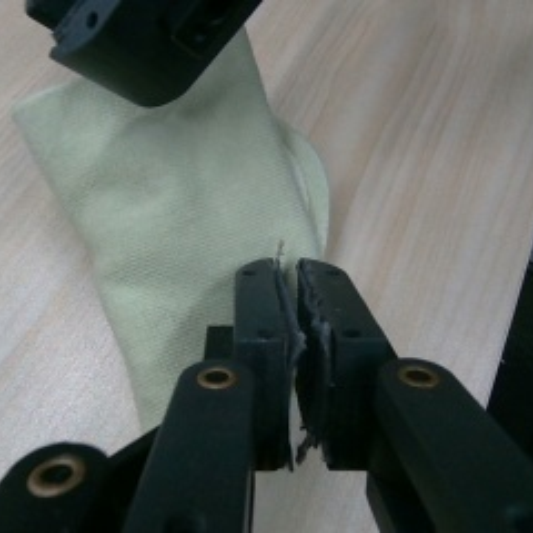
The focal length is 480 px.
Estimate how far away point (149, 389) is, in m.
0.102
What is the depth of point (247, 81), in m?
0.119
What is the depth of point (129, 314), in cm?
11.6
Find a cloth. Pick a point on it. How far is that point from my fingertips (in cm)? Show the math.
Where the fingertips would meet: at (289, 298), depth ≈ 11.4 cm
Cloth: at (187, 183), depth ≈ 11.9 cm
Ahead = object depth - fingertip depth = 11.9 - 11.4 = 0.5 cm
Right of the fingertips ≈ -2.5 cm
Down from the fingertips ≈ -2.8 cm
Total distance = sqrt(ahead^2 + right^2 + down^2) = sqrt(0.5^2 + (-2.5)^2 + (-2.8)^2) = 3.8 cm
